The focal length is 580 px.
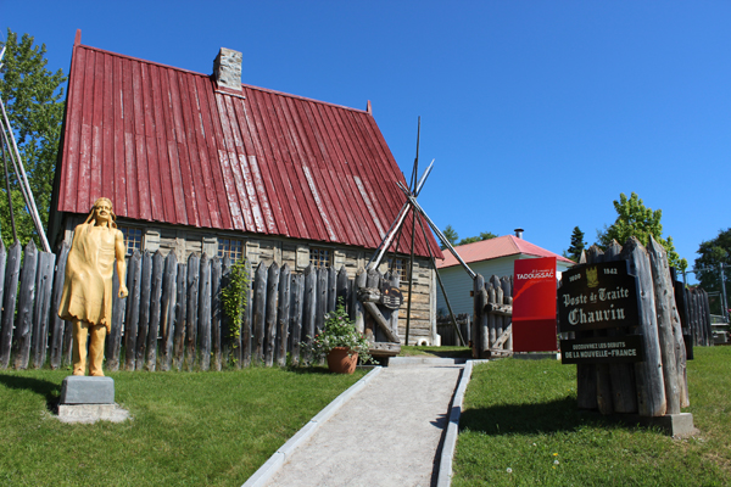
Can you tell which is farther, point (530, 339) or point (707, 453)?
point (530, 339)

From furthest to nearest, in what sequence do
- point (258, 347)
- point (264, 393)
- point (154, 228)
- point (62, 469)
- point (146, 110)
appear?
point (146, 110) → point (154, 228) → point (258, 347) → point (264, 393) → point (62, 469)

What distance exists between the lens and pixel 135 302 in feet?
33.2

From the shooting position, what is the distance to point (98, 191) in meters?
14.6

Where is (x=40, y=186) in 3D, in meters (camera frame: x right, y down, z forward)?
(-17.59, -3.07, 31.17)

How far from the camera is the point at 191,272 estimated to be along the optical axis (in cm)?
1071

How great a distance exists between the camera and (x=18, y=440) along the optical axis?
5.93m

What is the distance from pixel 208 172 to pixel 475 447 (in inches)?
505

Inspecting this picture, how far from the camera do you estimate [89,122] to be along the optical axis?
52.9 ft

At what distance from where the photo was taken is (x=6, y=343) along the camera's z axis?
29.9 ft

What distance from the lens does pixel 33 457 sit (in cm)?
561

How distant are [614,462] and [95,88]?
17.2 meters

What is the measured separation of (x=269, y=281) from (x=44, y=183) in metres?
25.1

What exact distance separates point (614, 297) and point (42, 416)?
6.76 meters

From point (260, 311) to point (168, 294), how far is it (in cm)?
175

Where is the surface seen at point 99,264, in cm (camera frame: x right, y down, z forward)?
(-341, 27, 736)

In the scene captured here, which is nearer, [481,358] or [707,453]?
[707,453]

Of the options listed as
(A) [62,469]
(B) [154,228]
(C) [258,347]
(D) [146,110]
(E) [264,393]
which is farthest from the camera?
(D) [146,110]

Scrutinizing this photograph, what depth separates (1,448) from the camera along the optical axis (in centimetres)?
567

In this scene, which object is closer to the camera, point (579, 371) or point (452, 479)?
point (452, 479)

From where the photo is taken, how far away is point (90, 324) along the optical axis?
7.24 m

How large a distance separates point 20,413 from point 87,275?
68.2 inches

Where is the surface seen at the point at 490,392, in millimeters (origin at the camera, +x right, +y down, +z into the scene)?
(1849, 2210, 8523)
